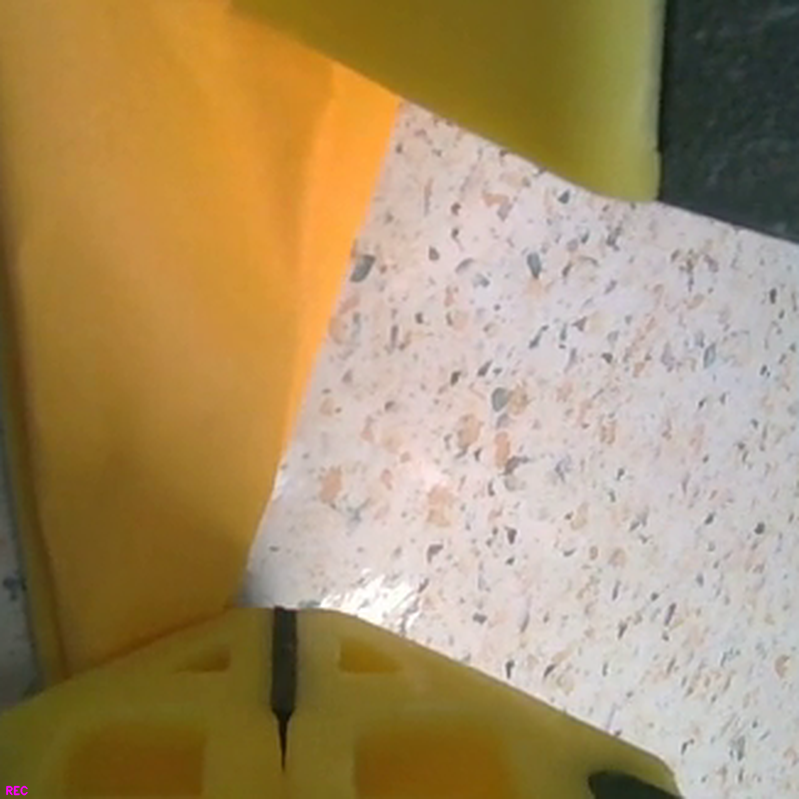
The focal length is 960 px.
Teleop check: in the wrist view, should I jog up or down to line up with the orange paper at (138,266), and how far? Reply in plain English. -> Looking through the wrist camera, the vertical separation between the gripper's forward line and the orange paper at (138,266) is 4 cm up.
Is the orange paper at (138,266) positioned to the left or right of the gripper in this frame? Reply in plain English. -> Relative to the end effector, the orange paper at (138,266) falls on the left.
